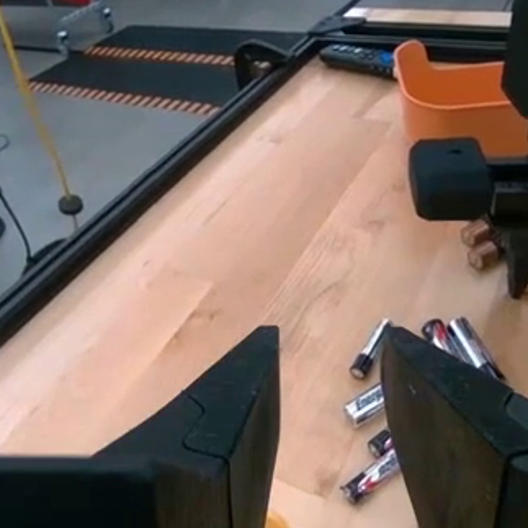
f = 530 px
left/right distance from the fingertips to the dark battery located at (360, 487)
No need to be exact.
0.02 m right
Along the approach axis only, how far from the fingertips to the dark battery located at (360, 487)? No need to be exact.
0.11 m
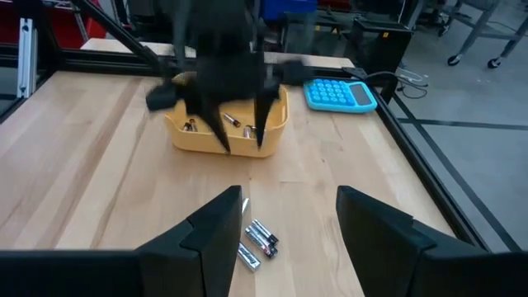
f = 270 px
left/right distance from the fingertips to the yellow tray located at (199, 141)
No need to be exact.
0.12 m left
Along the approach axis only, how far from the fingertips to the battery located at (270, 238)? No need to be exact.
0.19 m
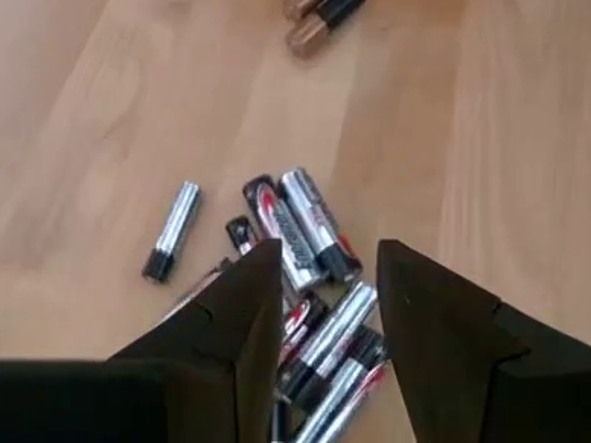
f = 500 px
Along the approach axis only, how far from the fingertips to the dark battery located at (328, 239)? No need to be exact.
0.07 m
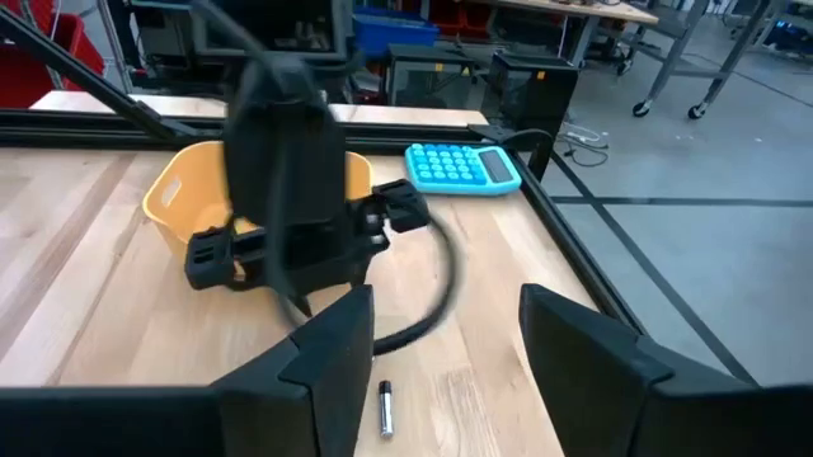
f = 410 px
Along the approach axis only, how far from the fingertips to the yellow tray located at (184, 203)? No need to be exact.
0.31 m
